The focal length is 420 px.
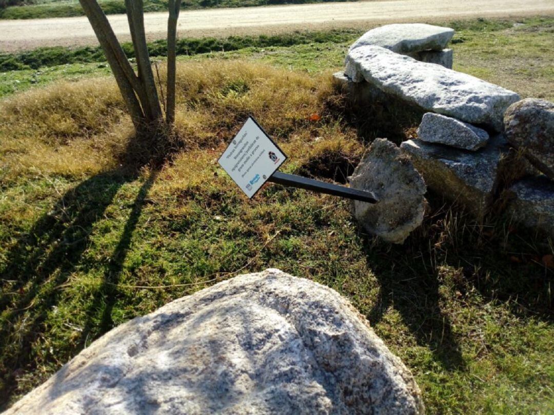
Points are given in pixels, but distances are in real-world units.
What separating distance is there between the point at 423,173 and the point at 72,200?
337cm

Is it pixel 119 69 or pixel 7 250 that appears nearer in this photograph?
pixel 7 250

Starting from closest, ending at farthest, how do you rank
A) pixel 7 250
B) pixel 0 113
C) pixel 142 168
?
pixel 7 250
pixel 142 168
pixel 0 113

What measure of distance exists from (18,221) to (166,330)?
2523mm

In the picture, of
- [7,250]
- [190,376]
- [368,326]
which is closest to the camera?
[190,376]

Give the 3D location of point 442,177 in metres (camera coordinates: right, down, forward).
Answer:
(1.53, -0.28, 3.86)

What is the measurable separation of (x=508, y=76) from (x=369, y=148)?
485cm

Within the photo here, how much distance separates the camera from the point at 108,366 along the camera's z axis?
177 cm

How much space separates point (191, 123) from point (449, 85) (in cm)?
301

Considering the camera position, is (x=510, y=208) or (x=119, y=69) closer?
(x=510, y=208)

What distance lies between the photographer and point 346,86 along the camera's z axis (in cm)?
583

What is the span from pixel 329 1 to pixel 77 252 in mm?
14359

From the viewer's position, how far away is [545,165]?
357 cm

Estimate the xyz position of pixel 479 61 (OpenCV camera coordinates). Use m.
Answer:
(3.93, -2.84, 8.12)

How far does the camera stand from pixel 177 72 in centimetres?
652

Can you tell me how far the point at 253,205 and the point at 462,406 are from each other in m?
2.36

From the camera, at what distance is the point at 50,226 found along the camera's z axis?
3.74 meters

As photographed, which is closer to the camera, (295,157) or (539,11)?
(295,157)

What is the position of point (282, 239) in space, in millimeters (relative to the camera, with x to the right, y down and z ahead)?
(48, 278, 3699)

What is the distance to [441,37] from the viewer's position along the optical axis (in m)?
5.99

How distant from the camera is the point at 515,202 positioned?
368 cm

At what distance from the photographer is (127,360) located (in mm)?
1812

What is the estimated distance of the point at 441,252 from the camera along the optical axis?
361 cm
